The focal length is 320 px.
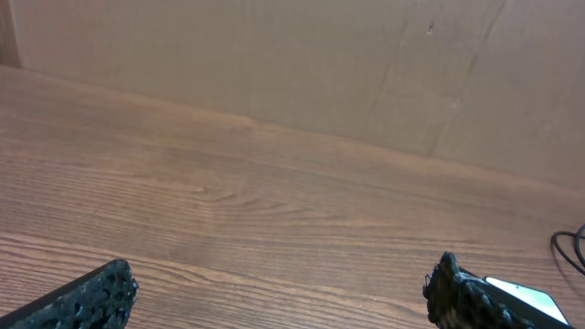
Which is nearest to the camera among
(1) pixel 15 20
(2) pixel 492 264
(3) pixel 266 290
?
(3) pixel 266 290

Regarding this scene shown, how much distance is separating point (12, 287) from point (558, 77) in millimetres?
818

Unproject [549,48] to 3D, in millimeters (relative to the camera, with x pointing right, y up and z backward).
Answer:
(448, 202, -552)

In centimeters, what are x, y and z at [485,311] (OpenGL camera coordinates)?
(4.6, -3.5, -7.4)

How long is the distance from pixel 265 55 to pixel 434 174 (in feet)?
1.232

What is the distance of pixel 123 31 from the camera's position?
55.3 centimetres

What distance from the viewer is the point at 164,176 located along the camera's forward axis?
0.399m

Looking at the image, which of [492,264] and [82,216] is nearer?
[82,216]

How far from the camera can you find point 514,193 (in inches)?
22.98

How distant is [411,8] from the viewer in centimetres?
52.7

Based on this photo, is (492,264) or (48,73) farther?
(48,73)

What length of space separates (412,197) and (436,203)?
0.039 m

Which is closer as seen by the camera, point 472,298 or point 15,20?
point 472,298

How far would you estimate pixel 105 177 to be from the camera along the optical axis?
37.2 centimetres

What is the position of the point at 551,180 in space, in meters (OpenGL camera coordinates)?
(0.553, -0.034, -0.675)

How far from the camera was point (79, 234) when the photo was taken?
294mm

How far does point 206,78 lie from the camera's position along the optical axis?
1.937 feet

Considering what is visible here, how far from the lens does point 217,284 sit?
0.282m

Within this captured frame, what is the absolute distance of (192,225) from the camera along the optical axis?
336 millimetres

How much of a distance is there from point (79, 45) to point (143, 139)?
267mm

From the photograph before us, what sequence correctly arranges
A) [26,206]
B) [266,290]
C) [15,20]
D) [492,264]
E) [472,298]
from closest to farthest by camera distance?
1. [472,298]
2. [266,290]
3. [26,206]
4. [492,264]
5. [15,20]

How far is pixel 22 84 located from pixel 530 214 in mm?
894

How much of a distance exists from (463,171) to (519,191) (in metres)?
0.105
